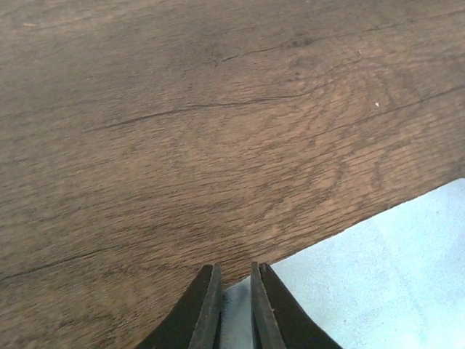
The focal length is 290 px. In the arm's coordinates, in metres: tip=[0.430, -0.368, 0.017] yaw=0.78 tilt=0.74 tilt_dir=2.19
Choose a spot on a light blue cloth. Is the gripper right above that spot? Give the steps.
Light blue cloth: pixel (381, 285)
Where the gripper would land: (235, 279)
Gap right in the picture ~ 0.055 m
Gap up in the picture ~ -0.003 m
Picture right, in the arm's axes = (cos(yaw), sin(yaw)) = (cos(0.78), sin(0.78)) = (0.711, 0.703)
Picture up, in the arm's axes = (-sin(yaw), cos(yaw)) = (-0.703, 0.711)
Move = gap right * picture right + gap up * picture up = 0.055 * (0.711, 0.703) + (-0.003) * (-0.703, 0.711) = (0.041, 0.037) m
Goal = tip + move = (0.430, -0.368) + (0.041, 0.037) = (0.471, -0.331) m
Distance to move = sqrt(0.041**2 + 0.037**2) = 0.055 m
Lined up (within 0.02 m)? 0.055 >= 0.02, so no
